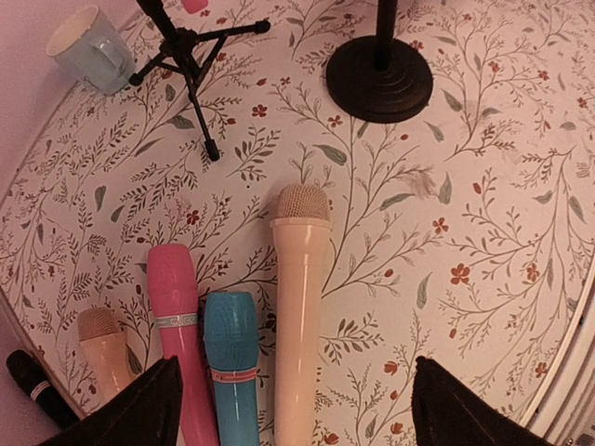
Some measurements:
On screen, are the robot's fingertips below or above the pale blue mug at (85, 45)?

In the image, the robot's fingertips are below the pale blue mug at (85, 45).

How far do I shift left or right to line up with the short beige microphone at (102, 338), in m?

Roughly 0.174 m left for the short beige microphone at (102, 338).

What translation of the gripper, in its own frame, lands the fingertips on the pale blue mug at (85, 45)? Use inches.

The hand-frame displacement from the fingertips to the pale blue mug at (85, 45) is 9.2 in left, 5.8 in up and 10.1 in forward.

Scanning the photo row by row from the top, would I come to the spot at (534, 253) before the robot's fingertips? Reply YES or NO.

YES.

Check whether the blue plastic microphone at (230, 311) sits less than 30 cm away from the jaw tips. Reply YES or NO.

YES

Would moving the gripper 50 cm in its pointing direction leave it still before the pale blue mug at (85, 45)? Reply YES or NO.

NO

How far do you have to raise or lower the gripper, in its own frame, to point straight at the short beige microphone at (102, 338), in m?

In the gripper frame, the vertical correction needed to align with the short beige microphone at (102, 338) is 0.112 m down.

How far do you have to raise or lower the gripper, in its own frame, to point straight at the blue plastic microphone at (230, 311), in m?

The TCP, moving up or down in the gripper's own frame to center on the blue plastic microphone at (230, 311), needs to go 0.073 m down.

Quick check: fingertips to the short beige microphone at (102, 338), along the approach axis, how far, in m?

Close to 0.104 m.

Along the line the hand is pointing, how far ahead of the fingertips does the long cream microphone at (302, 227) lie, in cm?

Around 14.2 cm to go.

